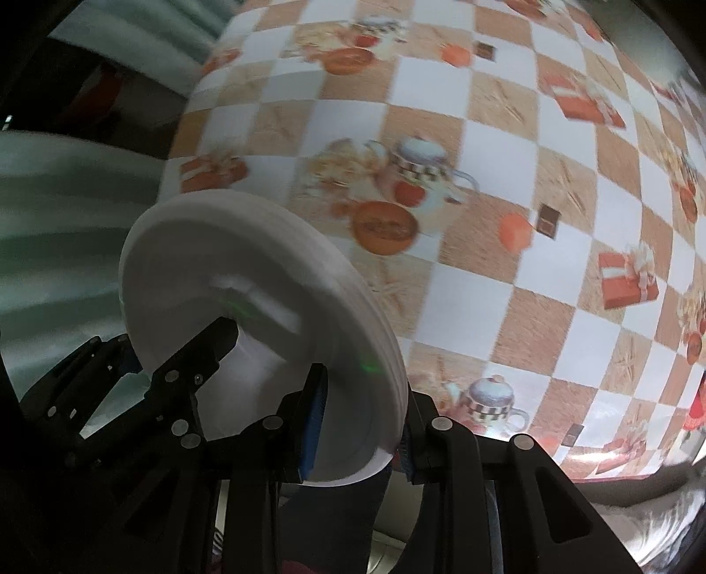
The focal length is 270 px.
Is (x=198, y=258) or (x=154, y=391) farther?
(x=198, y=258)

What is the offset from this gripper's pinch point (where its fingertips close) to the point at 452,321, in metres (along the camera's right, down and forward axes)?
(0.060, -0.021, 0.027)

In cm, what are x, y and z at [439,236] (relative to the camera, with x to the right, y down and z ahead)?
(5.1, -3.5, 15.3)

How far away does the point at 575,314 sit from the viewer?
0.134 metres

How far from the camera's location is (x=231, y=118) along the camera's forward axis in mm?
178

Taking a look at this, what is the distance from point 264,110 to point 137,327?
0.595 ft

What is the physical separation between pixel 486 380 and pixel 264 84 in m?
0.282

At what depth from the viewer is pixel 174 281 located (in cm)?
11.5

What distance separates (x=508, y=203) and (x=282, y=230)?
0.139m

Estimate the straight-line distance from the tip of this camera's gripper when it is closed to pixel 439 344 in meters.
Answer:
0.061

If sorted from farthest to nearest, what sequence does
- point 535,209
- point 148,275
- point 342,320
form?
point 535,209, point 148,275, point 342,320

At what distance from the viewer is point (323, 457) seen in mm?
107

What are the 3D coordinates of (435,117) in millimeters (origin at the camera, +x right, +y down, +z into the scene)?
(54, -116, 143)

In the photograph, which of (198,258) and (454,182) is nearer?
(198,258)

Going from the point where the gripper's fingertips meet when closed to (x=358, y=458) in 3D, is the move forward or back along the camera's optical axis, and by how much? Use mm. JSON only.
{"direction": "back", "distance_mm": 33}

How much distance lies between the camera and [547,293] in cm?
13.9

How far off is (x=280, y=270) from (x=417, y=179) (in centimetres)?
11.8

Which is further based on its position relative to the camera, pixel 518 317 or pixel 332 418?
pixel 518 317

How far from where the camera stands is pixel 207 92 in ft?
0.597

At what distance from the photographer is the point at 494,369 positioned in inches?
5.99

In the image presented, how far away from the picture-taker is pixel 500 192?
0.140m

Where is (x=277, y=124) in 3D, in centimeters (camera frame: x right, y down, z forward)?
(-5.7, -12.8, 16.9)

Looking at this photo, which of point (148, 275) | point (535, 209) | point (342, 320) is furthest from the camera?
point (535, 209)

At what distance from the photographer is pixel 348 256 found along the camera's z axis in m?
0.168

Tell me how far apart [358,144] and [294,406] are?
15.6cm

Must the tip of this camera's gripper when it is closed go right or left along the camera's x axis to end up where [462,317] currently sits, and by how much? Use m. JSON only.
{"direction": "right", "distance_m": 0.065}

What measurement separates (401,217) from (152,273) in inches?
5.61
